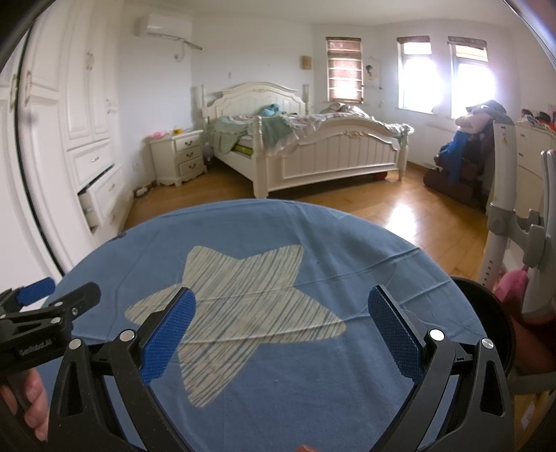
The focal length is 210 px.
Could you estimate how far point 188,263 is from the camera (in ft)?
0.87

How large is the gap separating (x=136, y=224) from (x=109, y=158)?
2.058ft

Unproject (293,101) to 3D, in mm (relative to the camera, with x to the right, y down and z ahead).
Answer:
(257, -2304, 3292)

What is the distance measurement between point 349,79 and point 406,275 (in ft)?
14.12

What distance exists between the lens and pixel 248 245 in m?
0.29

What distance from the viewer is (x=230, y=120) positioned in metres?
2.59

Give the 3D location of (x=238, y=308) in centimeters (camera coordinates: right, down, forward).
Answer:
(-4.1, 7.8, 20.6)

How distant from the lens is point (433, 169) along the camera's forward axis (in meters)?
2.06

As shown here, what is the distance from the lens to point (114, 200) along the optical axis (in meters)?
1.17

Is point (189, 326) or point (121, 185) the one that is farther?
point (121, 185)

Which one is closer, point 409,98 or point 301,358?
point 301,358

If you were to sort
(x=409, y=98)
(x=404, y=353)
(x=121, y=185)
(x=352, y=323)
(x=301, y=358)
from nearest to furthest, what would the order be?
(x=404, y=353) < (x=301, y=358) < (x=352, y=323) < (x=121, y=185) < (x=409, y=98)

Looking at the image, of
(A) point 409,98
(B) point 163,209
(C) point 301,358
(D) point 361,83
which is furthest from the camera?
(D) point 361,83

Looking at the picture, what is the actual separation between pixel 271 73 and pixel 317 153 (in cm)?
247.4

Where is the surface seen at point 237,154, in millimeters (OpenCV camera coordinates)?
(-376, -706, 1842)

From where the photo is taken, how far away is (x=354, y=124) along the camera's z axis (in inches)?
64.64

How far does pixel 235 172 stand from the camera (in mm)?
2549

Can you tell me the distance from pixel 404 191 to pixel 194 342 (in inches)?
93.29

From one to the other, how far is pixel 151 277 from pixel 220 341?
13.6cm

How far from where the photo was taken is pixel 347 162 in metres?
1.83

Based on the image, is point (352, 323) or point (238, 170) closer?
point (352, 323)

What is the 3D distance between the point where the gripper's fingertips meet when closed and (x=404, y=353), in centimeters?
8.2

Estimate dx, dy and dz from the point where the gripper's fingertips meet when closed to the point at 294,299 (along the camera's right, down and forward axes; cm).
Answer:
(1.5, 3.3, 8.6)

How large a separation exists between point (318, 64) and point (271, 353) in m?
4.44

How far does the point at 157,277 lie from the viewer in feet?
0.79

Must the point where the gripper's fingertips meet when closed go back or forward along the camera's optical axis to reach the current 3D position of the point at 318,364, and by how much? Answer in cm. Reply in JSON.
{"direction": "forward", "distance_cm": 2.2}

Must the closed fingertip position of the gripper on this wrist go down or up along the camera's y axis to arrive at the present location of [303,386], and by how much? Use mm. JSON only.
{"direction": "down", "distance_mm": 83}
